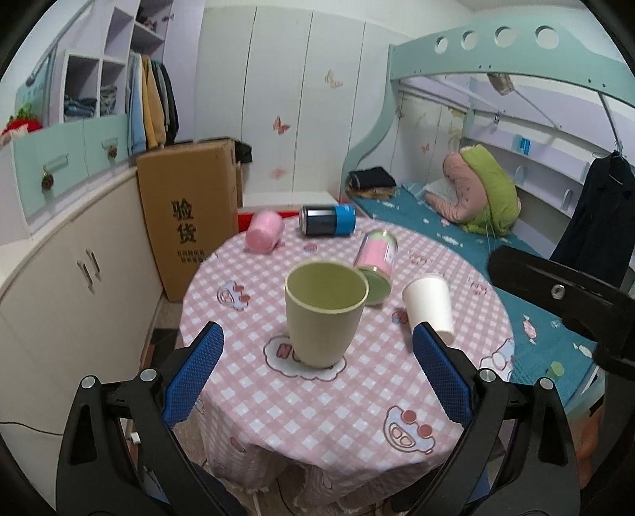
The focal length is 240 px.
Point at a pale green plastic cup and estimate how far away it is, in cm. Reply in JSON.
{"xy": [324, 313], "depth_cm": 19.5}
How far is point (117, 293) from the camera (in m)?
0.700
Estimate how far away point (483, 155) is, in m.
1.328
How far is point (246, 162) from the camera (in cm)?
146.0
